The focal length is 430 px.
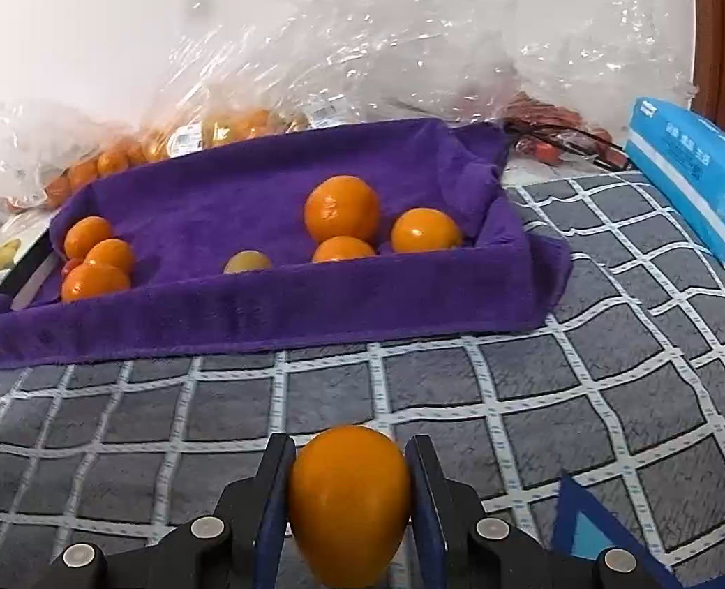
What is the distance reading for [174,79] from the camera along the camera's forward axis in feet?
1.348

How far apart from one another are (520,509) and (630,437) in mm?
51

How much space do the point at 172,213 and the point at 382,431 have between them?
0.263 m

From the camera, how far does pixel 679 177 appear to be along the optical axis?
0.755 feet

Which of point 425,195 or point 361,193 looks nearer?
point 361,193

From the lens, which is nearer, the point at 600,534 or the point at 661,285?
the point at 600,534

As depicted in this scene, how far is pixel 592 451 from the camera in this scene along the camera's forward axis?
12.9cm

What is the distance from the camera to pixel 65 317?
0.602ft

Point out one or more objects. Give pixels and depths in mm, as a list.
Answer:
- orange fruit (349, 505): 87 mm

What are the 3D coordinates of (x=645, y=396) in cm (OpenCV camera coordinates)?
(11.1, 3.7, 13.8)

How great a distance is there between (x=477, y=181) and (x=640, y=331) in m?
0.113

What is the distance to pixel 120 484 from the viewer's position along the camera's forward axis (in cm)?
13.8

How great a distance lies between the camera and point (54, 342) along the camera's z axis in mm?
191

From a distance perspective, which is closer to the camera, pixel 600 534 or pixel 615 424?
pixel 600 534

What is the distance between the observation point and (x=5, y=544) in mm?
110

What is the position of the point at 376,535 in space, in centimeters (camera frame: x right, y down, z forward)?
(0.3, 5.4, 8.6)

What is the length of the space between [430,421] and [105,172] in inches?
18.95

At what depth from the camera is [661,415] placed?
0.425 ft
